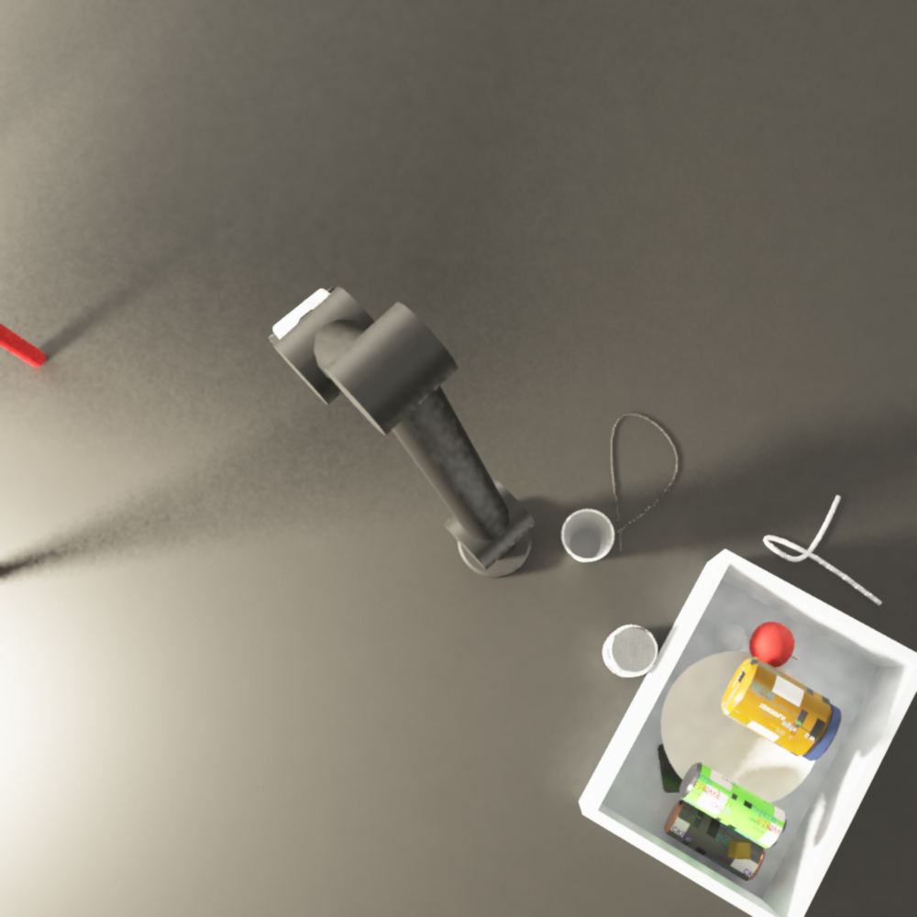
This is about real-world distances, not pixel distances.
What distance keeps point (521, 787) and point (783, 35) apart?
4.195ft

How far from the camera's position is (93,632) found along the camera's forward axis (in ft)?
5.72

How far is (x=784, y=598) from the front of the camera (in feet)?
5.08

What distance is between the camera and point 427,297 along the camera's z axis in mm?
1812

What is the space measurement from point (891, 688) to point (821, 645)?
14.0 centimetres

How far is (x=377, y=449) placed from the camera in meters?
1.77

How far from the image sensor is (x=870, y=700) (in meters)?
1.60

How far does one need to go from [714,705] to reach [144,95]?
4.469 feet

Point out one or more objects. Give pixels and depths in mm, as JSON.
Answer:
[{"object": "can", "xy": [733, 805], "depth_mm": 1456}]

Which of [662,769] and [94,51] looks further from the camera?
[94,51]

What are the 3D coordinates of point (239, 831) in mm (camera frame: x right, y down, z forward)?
(-324, 552, 1666)

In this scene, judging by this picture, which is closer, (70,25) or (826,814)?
(826,814)

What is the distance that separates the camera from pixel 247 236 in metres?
1.86

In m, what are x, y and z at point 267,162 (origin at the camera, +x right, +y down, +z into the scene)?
(-0.320, -0.494, 1.880)

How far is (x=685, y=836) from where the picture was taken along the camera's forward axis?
5.153 ft

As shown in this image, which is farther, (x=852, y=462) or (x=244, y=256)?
(x=244, y=256)

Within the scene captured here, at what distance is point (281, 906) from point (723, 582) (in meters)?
0.81

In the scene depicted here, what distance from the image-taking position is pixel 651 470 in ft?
5.67
